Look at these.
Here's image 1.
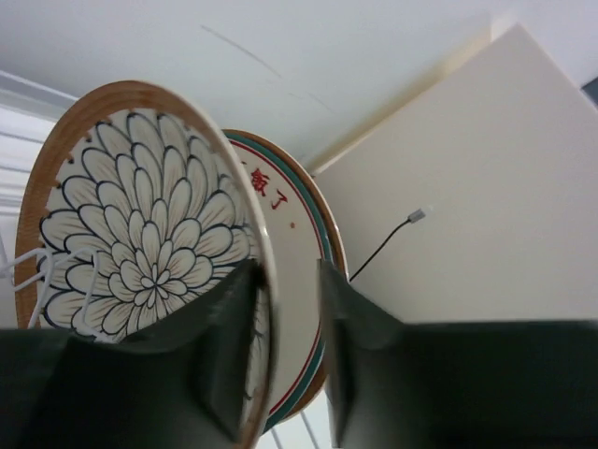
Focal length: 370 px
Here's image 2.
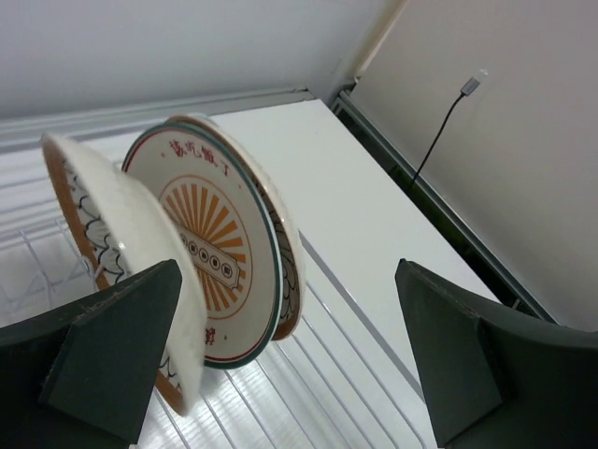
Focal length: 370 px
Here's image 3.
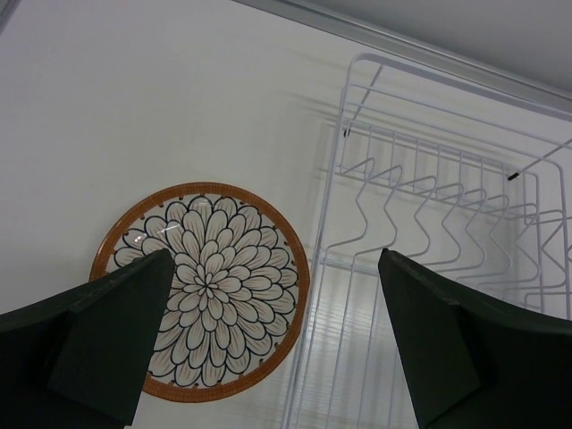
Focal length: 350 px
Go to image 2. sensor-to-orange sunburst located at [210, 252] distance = 0.284 m
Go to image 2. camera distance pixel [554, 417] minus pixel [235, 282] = -0.210 m
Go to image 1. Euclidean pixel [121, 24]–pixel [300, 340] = 0.383 m
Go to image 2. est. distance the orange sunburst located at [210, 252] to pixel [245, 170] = 0.083 m
